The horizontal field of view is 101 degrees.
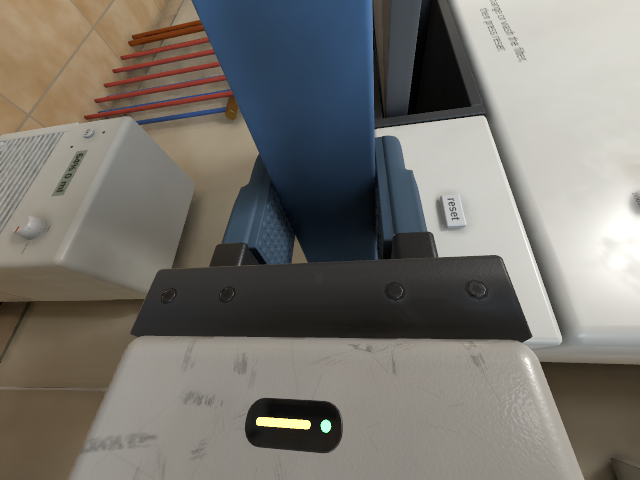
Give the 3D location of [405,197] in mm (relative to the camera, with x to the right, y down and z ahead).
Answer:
(28, -14, 86)

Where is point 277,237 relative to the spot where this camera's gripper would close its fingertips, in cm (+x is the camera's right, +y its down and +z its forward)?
(-2.3, 3.0, -1.9)

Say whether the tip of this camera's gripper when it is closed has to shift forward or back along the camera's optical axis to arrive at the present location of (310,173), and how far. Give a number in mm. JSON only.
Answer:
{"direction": "back", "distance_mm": 30}

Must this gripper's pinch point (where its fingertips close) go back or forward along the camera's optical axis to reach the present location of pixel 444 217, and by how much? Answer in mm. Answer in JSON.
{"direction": "forward", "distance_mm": 124}

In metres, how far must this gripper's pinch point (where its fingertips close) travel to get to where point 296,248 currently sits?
0.54

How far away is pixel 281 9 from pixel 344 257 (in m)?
0.11

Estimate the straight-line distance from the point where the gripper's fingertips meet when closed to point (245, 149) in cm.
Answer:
80.8

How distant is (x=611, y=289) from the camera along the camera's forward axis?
205 mm

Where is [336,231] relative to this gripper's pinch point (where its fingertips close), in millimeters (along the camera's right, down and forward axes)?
(3, 27, -1)

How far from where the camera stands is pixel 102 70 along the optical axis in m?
1.08

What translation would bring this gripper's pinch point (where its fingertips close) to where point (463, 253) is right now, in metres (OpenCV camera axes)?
(0.125, 0.043, 0.111)

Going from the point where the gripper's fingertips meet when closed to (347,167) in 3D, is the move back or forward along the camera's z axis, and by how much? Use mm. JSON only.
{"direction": "back", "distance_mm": 34}

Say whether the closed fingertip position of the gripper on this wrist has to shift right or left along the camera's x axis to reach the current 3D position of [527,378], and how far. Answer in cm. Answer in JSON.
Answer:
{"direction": "right", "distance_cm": 3.2}

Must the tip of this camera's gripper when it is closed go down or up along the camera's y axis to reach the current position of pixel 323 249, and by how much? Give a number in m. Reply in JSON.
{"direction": "down", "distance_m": 0.036}

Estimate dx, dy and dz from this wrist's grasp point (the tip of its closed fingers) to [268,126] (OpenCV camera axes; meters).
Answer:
(-0.021, -0.005, -0.045)

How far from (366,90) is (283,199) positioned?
0.05 meters

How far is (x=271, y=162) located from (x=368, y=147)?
0.112ft

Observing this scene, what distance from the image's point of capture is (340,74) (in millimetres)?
69

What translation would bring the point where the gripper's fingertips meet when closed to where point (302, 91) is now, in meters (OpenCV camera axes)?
(-0.010, -0.010, -0.055)

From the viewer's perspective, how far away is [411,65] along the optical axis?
0.28 metres
